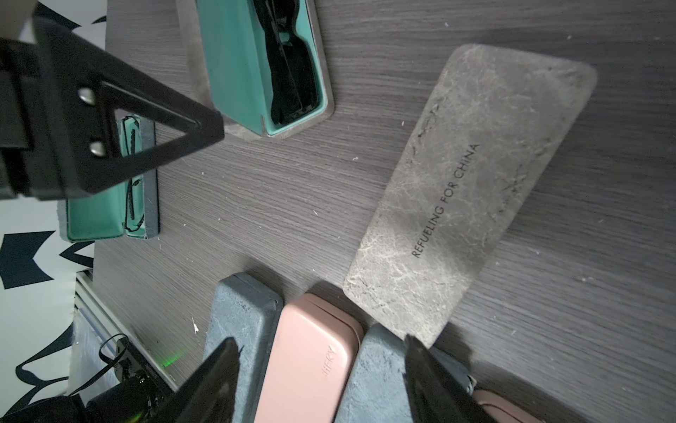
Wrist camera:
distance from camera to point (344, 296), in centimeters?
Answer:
Roughly 20.6 centimeters from the viewpoint.
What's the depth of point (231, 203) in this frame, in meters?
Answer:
Estimated at 0.274 meters.
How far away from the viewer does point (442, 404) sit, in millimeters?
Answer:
It's about 65 millimeters away.
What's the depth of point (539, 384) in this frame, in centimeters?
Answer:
That's 14.4 centimeters.
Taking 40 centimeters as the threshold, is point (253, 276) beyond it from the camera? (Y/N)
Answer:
N
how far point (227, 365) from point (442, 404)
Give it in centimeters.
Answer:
The distance is about 6.8 centimeters.
